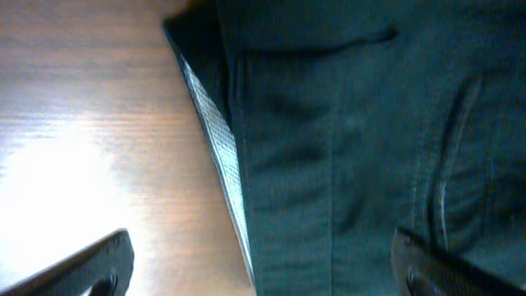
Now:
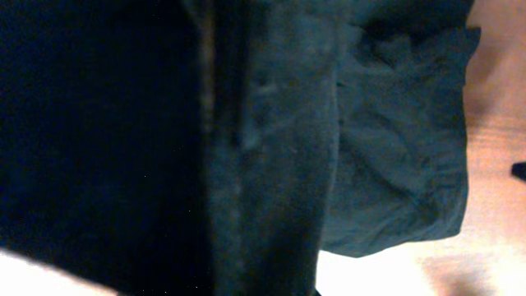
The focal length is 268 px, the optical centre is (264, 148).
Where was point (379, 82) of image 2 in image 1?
out of view
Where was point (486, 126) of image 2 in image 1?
out of view
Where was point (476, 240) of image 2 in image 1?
out of view
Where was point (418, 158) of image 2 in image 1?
out of view
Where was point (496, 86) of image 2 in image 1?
out of view
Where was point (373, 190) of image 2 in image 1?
out of view
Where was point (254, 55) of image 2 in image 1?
out of view
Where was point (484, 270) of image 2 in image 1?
out of view
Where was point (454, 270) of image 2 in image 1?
out of view
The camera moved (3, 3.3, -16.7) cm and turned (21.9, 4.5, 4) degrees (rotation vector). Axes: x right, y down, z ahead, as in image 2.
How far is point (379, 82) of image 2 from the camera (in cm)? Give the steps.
Match in image 1: out of view, so can't triangulate
Estimated depth ≈ 31.1 cm
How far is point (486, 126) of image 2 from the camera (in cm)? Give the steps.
Match in image 1: out of view, so can't triangulate
Estimated depth ≈ 37.0 cm
